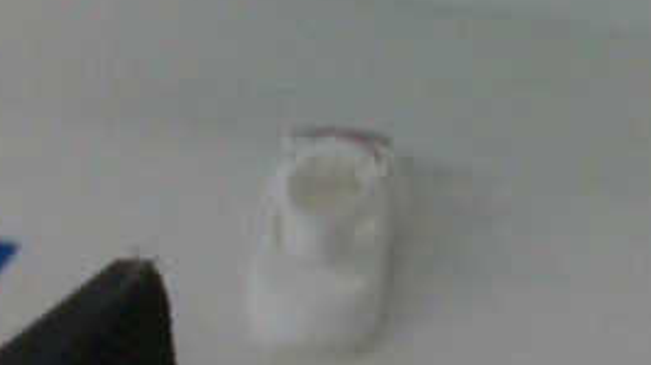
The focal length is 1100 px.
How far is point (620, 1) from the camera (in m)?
0.64
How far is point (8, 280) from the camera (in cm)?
38.9
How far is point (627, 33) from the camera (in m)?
0.65
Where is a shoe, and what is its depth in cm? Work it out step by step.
Pixel: (321, 243)
Edge pixels: (307, 353), (339, 128)
Apparent span = √((339 - 307)² + (353 - 128)²) = 227 px
Real span ≈ 8.2 cm
Distance from the camera = focal length · real span / apparent span = 1100 · 8.2 / 227 = 39.7 cm
